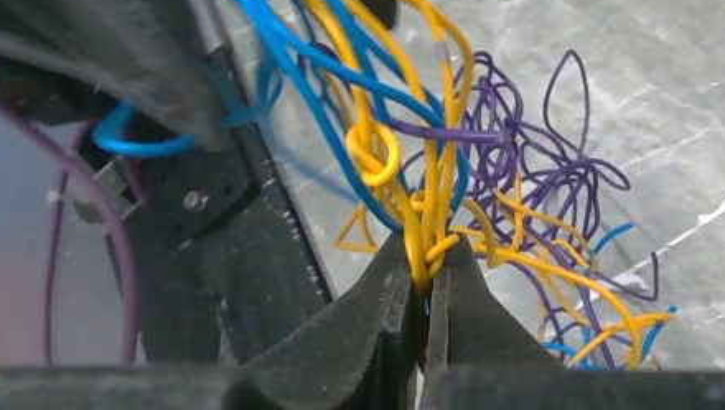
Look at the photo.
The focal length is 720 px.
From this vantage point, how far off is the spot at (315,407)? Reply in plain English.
The spot at (315,407) sits about 1.7 inches away.
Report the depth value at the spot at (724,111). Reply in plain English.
The spot at (724,111) sits about 11.6 inches away.
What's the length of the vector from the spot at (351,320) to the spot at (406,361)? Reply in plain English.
Around 0.6 inches, point to point.
